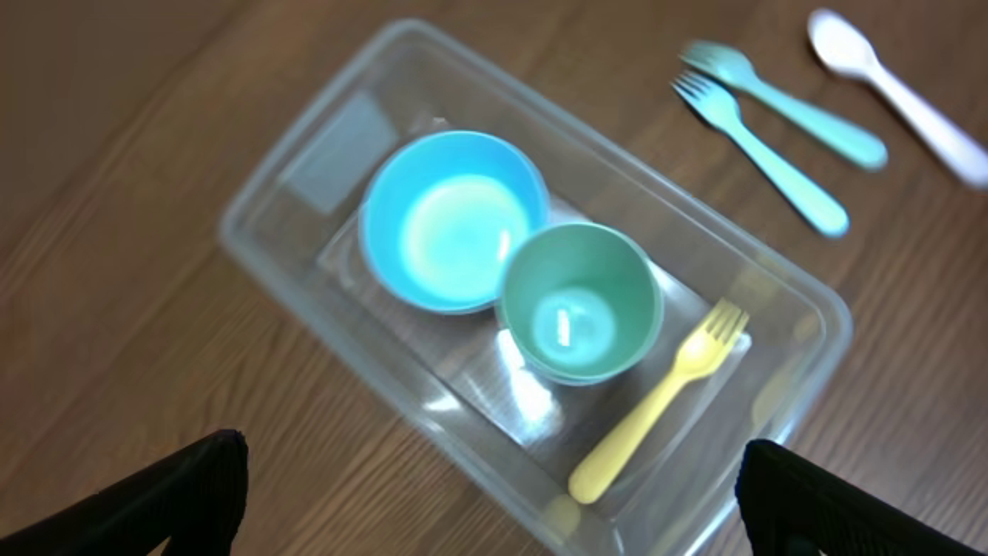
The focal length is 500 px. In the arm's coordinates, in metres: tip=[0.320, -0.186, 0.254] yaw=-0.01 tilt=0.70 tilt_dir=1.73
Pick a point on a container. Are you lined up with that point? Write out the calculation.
Container: at (516, 425)
Spot straight below the gripper: (545, 415)
Error right in the image ≈ -0.021 m
Error up in the image ≈ -0.006 m
Image right, in the arm's axes = (cos(yaw), sin(yaw)) = (cos(-0.01), sin(-0.01)) = (1.000, -0.010)
Image up, in the arm's axes = (-sin(yaw), cos(yaw)) = (0.010, 1.000)
Move = error right × image right + error up × image up = -0.021 × (1.000, -0.010) + (-0.006) × (0.010, 1.000) = (-0.021, -0.006) m
Goal = tip + move = (0.320, -0.186) + (-0.021, -0.006) = (0.299, -0.192) m
Distance to move = √((-0.021)² + (-0.006)²) = 0.022 m
Lined up (within 0.02 m)? 0.022 ≥ 0.02, so no
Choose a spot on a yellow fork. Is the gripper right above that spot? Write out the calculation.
Yellow fork: at (704, 348)
Spot straight below the gripper: (545, 415)
Error right in the image ≈ 0.104 m
Error up in the image ≈ 0.045 m
Image right, in the arm's axes = (cos(yaw), sin(yaw)) = (cos(-0.01), sin(-0.01)) = (1.000, -0.010)
Image up, in the arm's axes = (-sin(yaw), cos(yaw)) = (0.010, 1.000)
Move = error right × image right + error up × image up = 0.104 × (1.000, -0.010) + 0.045 × (0.010, 1.000) = (0.104, 0.044) m
Goal = tip + move = (0.320, -0.186) + (0.104, 0.044) = (0.424, -0.142) m
Distance to move = √(0.104² + 0.044²) = 0.113 m
Lined up (within 0.02 m)? 0.113 ≥ 0.02, so no
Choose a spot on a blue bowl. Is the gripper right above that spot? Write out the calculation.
Blue bowl: at (454, 209)
Spot straight below the gripper: (545, 415)
Error right in the image ≈ -0.063 m
Error up in the image ≈ 0.146 m
Image right, in the arm's axes = (cos(yaw), sin(yaw)) = (cos(-0.01), sin(-0.01)) = (1.000, -0.010)
Image up, in the arm's axes = (-sin(yaw), cos(yaw)) = (0.010, 1.000)
Move = error right × image right + error up × image up = -0.063 × (1.000, -0.010) + 0.146 × (0.010, 1.000) = (-0.062, 0.147) m
Goal = tip + move = (0.320, -0.186) + (-0.062, 0.147) = (0.258, -0.039) m
Distance to move = √((-0.062)² + 0.147²) = 0.160 m
Lined up (within 0.02 m)? 0.160 ≥ 0.02, so no
